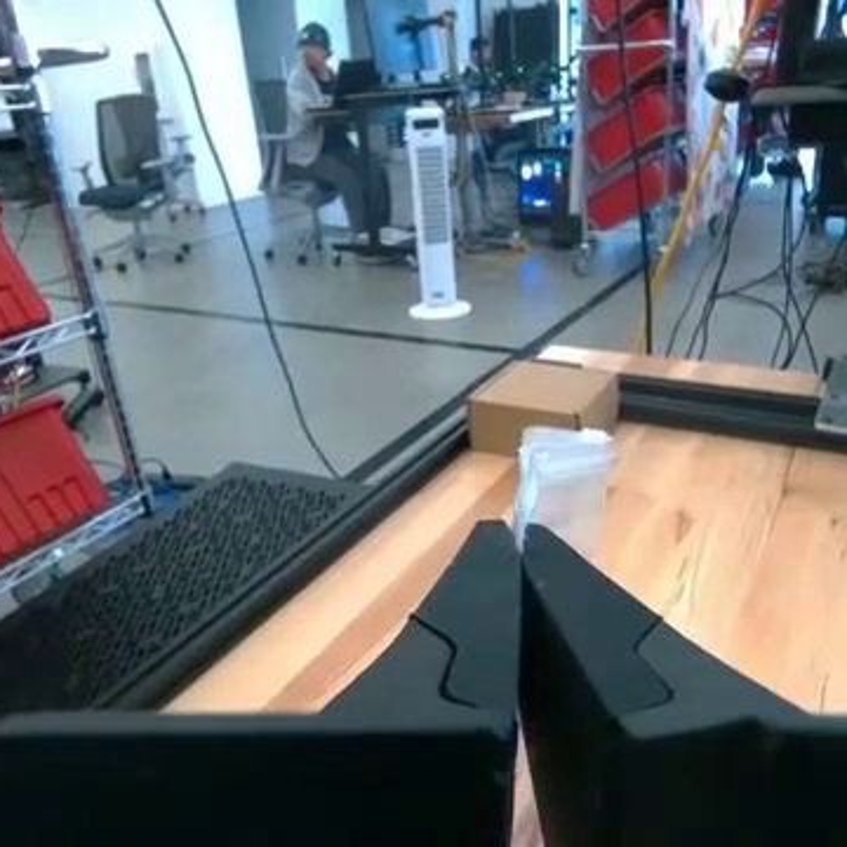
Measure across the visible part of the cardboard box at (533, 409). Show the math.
True span ≈ 14.0 cm
Opposite edges: (469, 409), (617, 409)
Span in the image = 617 − 469 = 148 px
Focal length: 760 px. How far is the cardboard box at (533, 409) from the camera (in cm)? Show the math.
Depth = focal length × true span ÷ span in the image = 760 × 14.0 ÷ 148 = 71.9 cm
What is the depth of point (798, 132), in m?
0.96
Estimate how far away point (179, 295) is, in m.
4.45
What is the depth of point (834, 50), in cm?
89.4
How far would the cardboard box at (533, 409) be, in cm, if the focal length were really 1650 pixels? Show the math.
Depth = focal length × true span ÷ span in the image = 1650 × 14.0 ÷ 148 = 156.1 cm
